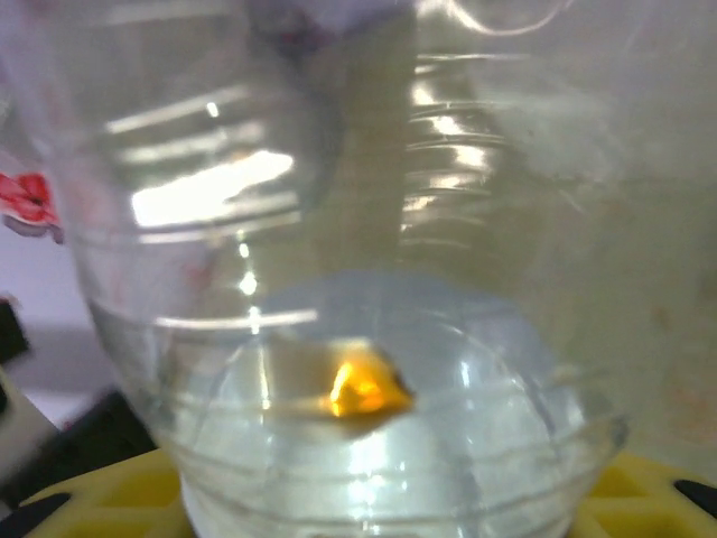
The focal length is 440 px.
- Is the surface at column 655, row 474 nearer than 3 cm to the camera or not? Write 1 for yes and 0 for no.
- 0
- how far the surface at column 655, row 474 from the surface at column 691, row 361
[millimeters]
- It's about 194 mm.
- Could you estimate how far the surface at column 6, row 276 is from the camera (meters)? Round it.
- The camera is 0.56 m from the surface at column 6, row 276.
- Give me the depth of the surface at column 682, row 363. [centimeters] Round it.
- Close to 22 cm.
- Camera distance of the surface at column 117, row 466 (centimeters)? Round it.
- Depth: 7 cm.
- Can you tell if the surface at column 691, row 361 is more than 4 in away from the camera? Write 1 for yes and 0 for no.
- 1
